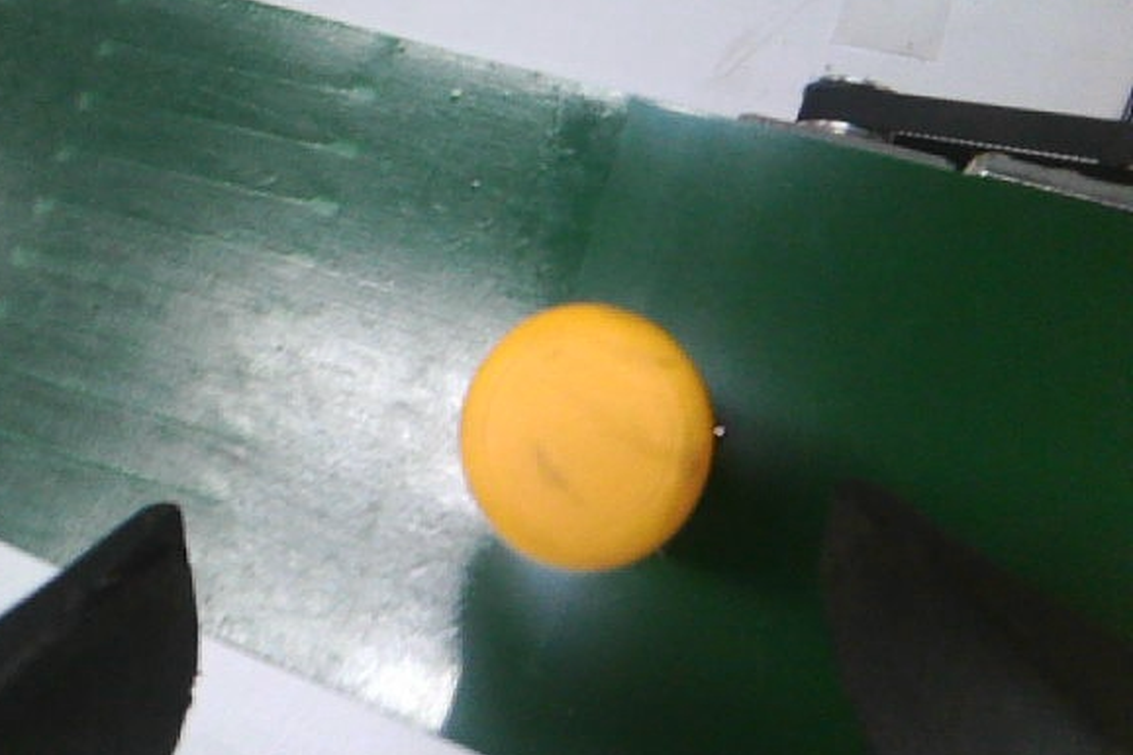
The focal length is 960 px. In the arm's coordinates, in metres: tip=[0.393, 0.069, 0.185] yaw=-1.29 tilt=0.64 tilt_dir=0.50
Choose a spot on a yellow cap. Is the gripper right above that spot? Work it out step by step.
Yellow cap: pixel (587, 436)
Spot straight below the gripper: (559, 569)
Error right in the picture ≈ 0.006 m
Error up in the picture ≈ 0.020 m
Picture right, in the arm's axes = (cos(yaw), sin(yaw)) = (cos(-1.29), sin(-1.29)) = (0.277, -0.961)
Picture up, in the arm's axes = (-sin(yaw), cos(yaw)) = (0.961, 0.277)
Move = error right * picture right + error up * picture up = 0.006 * (0.277, -0.961) + 0.020 * (0.961, 0.277) = (0.021, 0.000) m
Target = tip + move = (0.393, 0.069) + (0.021, 0.000) = (0.414, 0.069) m
Distance to move = sqrt(0.021^2 + 0.000^2) = 0.021 m
Lined up (within 0.02 m)? 0.021 >= 0.02, so no
